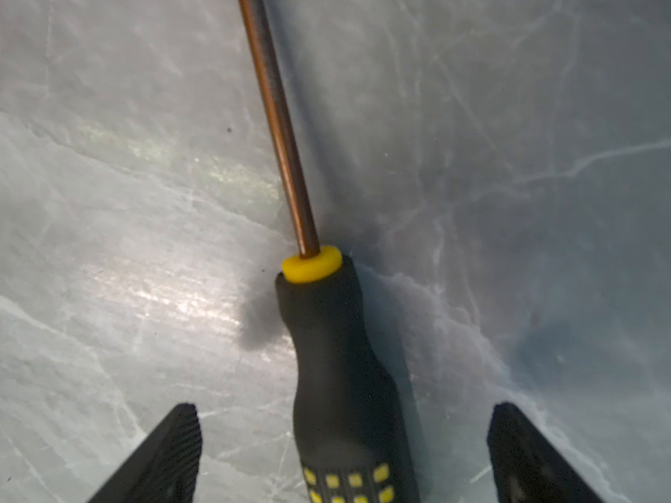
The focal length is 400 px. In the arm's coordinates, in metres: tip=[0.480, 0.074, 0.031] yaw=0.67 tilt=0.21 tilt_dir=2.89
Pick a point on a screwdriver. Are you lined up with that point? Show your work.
Screwdriver: at (350, 435)
Where the gripper would land: (349, 425)
Error right in the picture ≈ 0.002 m
Error up in the picture ≈ 0.005 m, after correcting for the viewing angle (in raw pixels, the point is below the landing spot)
Picture right, in the arm's axes = (cos(yaw), sin(yaw)) = (cos(0.67), sin(0.67)) = (0.784, 0.621)
Picture up, in the arm's axes = (-sin(yaw), cos(yaw)) = (-0.621, 0.784)
Move = error right × picture right + error up × picture up = 0.002 × (0.784, 0.621) + 0.005 × (-0.621, 0.784) = (-0.002, 0.005) m
Goal = tip + move = (0.480, 0.074) + (-0.002, 0.005) = (0.478, 0.079) m
Length of the move = √((-0.002)² + 0.005²) = 0.005 m
Lined up (within 0.02 m)? 0.005 < 0.02, so yes
